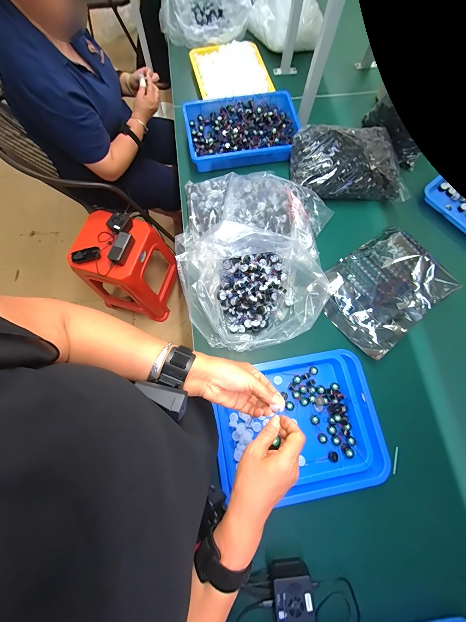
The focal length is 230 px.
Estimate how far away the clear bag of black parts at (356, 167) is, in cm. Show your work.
Edge pixels: (289, 161), (399, 164)
True size ≈ 34.1 cm
Size in the image = √((399 − 289)² + (164 − 161)²) = 110 px
Depth = focal length × true size ÷ size in the image = 230 × 34.1 ÷ 110 = 71.3 cm
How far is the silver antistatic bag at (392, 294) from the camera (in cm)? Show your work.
Edge pixels: (337, 328), (425, 249)
True size ≈ 32.2 cm
Size in the image = √((425 − 337)² + (328 − 249)²) = 118 px
Depth = focal length × true size ÷ size in the image = 230 × 32.2 ÷ 118 = 62.8 cm
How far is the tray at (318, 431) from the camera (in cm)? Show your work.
Edge pixels: (218, 464), (381, 426)
True size ≈ 39.2 cm
Size in the image = √((381 − 218)² + (464 − 426)²) = 167 px
Depth = focal length × true size ÷ size in the image = 230 × 39.2 ÷ 167 = 54.0 cm
